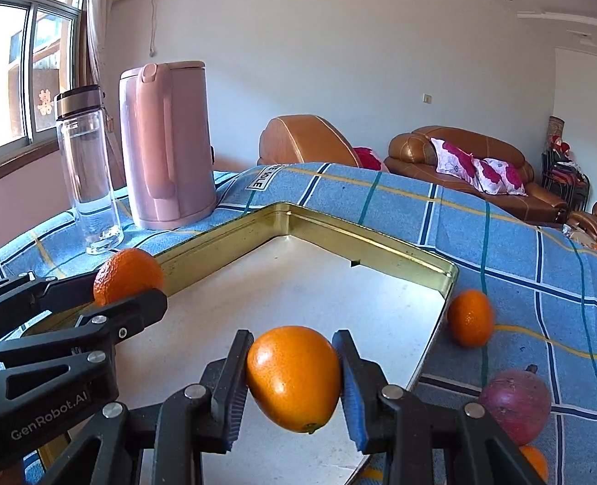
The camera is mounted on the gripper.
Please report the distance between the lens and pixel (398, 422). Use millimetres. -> 61 millimetres
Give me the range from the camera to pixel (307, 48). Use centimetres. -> 200.0 centimetres
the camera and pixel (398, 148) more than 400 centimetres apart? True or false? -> False
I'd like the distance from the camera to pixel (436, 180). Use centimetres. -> 189.9 centimetres
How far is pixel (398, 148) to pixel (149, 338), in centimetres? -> 258.5 centimetres
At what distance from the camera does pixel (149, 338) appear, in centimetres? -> 18.4 centimetres
